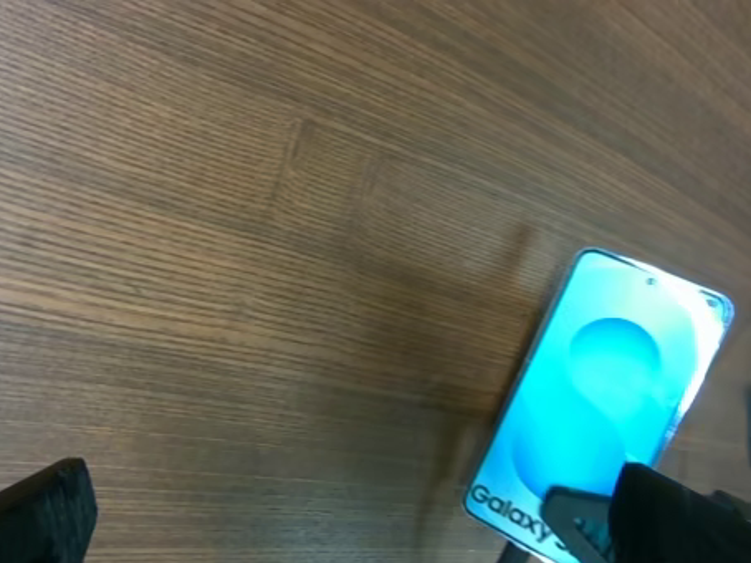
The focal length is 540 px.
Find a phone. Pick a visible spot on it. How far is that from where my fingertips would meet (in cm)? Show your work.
Where the fingertips would meet: at (356, 489), depth ≈ 9.5 cm
Phone: at (631, 333), depth ≈ 23.3 cm
Ahead = object depth - fingertip depth = 23.3 - 9.5 = 13.8 cm
Right of the fingertips ≈ 11.9 cm
Down from the fingertips ≈ -1.9 cm
Straight-line distance = √(ahead² + right² + down²) = √(13.8² + 11.9² + (-1.9)²) = 18.3 cm
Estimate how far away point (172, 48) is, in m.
0.187
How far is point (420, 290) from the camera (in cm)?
25.0
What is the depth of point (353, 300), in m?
0.236
